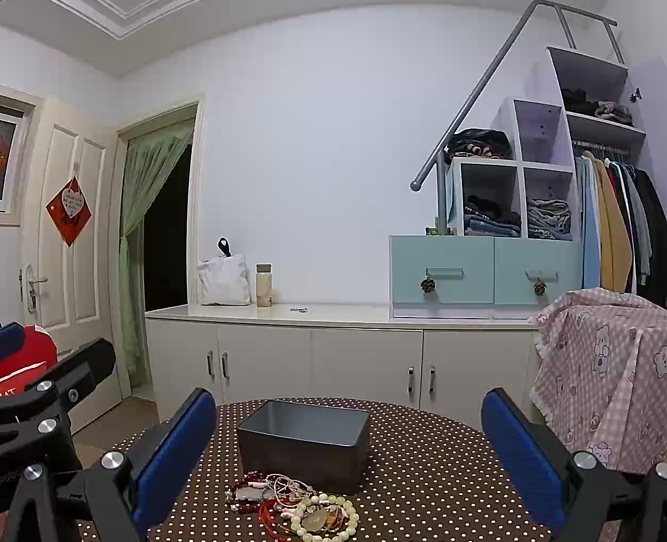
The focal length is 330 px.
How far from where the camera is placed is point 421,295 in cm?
110.5

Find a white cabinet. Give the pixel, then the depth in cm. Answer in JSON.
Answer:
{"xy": [323, 353], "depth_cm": 108.1}

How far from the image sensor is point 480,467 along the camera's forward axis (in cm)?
32.4

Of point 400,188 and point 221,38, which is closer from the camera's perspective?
point 400,188

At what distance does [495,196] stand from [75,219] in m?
2.313

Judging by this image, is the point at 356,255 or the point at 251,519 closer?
the point at 251,519

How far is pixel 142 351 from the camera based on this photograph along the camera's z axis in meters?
2.190

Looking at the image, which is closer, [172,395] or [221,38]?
[172,395]

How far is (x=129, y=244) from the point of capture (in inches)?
84.42

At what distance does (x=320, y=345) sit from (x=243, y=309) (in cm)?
48.4

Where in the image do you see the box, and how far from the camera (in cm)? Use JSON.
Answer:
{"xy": [304, 449], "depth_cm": 30.8}

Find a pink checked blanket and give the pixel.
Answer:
(654,374)

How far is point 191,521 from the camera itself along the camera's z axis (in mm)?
236

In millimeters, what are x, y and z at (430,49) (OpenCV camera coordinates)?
(500, -1206, 1441)

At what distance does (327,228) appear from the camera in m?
1.542

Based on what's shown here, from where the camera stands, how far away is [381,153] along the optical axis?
58.76 inches

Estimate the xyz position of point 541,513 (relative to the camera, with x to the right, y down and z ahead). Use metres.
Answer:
(0.055, 0.064, 0.057)

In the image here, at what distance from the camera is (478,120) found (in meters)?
1.386

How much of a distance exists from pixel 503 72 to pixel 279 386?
183.5 cm

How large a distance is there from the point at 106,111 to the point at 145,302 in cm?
151.2
